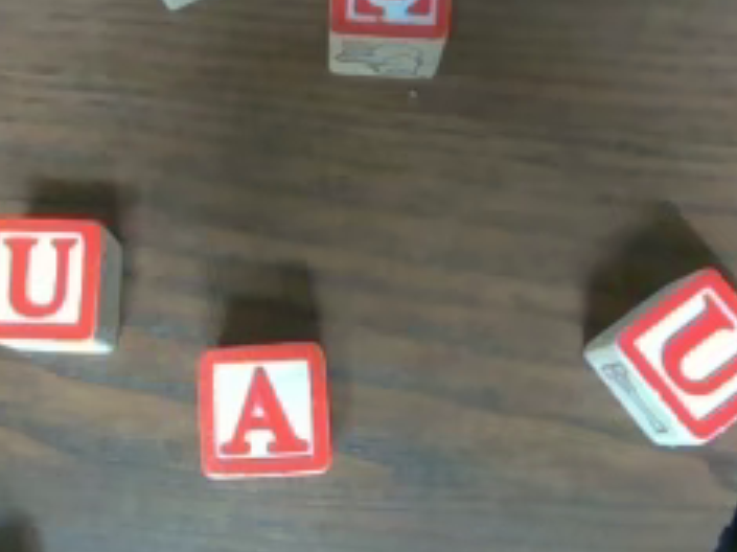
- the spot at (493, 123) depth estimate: 0.288 m
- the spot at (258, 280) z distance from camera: 0.277 m
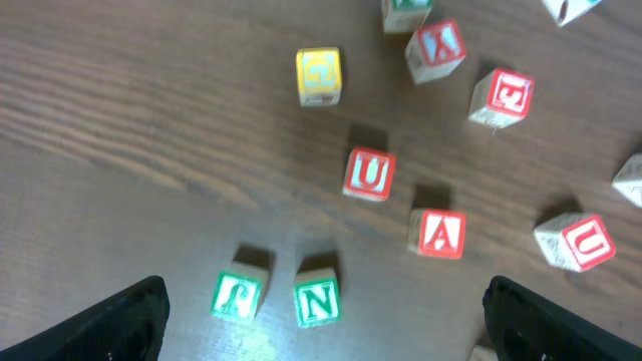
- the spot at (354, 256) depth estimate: 0.249 m
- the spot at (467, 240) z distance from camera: 0.252 m
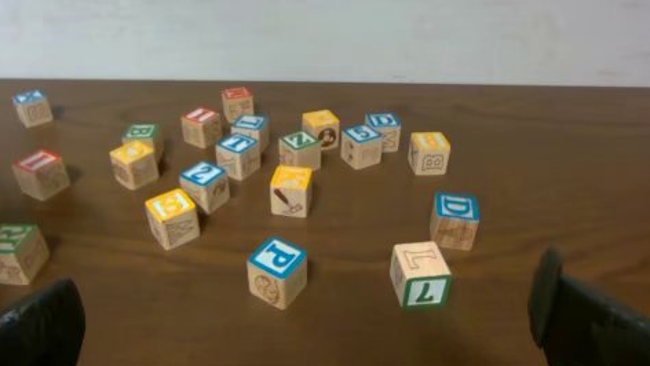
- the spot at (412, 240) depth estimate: 0.357 m
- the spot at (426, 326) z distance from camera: 0.290 m
